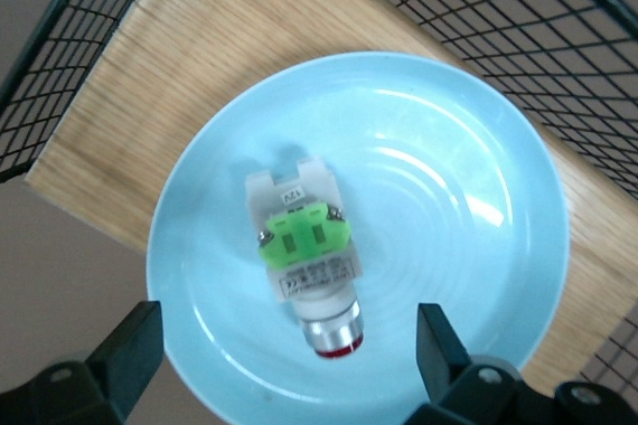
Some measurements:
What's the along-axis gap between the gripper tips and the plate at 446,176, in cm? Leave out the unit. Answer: 4
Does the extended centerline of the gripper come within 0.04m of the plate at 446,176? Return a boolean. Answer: false
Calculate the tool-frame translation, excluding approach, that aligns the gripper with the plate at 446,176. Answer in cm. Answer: 7 right, 5 up
